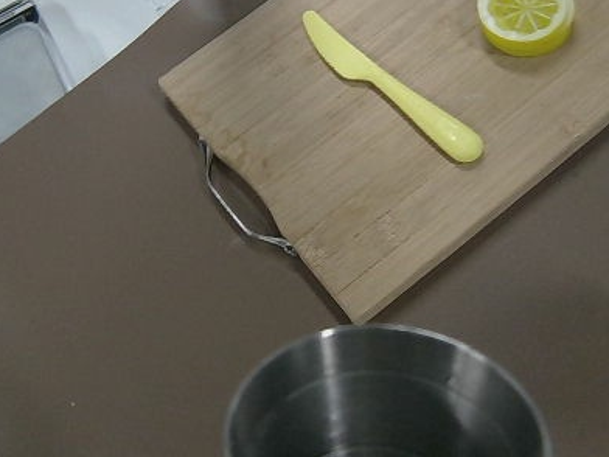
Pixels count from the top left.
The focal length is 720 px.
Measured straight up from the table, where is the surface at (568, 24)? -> It's 2.9 cm up.
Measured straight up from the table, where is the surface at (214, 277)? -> It's 0.0 cm up.
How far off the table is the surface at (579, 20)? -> Its height is 1.5 cm.
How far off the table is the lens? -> It's 42.2 cm up.
